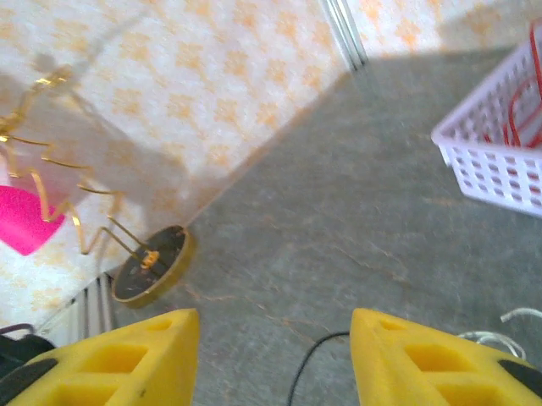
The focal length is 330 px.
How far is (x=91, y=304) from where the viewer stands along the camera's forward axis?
58.8 cm

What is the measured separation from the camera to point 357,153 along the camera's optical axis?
0.493 meters

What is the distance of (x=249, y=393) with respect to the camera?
1.003 feet

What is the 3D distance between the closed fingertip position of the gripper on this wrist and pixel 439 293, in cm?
23.9

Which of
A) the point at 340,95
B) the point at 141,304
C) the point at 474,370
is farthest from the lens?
the point at 340,95

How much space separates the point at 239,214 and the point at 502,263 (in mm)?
369

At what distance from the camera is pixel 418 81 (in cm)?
55.0

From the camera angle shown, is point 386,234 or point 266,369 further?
point 386,234

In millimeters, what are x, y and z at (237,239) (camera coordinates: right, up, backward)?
(-55, -59, -496)

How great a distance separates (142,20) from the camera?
56.1cm

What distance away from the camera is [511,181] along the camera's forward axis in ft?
0.892

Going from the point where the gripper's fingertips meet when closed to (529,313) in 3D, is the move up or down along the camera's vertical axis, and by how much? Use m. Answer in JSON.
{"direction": "down", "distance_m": 0.047}

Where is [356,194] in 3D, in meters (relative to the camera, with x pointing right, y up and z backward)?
(0.107, 0.008, -0.429)

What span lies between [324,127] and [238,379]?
44.0 cm

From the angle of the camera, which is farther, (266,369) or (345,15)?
(345,15)

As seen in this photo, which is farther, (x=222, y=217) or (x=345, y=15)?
(x=345, y=15)

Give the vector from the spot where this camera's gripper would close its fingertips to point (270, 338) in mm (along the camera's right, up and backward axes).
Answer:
(-4, -107, -244)

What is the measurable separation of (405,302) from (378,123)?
12.46 inches

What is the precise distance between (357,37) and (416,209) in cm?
53.3

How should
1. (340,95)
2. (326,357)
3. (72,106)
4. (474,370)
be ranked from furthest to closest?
(340,95), (72,106), (326,357), (474,370)

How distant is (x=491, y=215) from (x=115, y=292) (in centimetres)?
52.9

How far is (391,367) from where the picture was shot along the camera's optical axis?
0.209 feet

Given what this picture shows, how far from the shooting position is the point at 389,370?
6.5cm

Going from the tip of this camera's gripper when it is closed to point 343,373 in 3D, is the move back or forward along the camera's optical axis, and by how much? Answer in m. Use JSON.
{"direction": "forward", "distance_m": 0.182}

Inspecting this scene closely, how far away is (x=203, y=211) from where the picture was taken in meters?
0.618

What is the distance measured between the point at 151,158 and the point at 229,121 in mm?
174

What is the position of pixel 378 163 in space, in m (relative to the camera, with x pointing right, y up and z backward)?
(0.143, 0.050, -0.451)
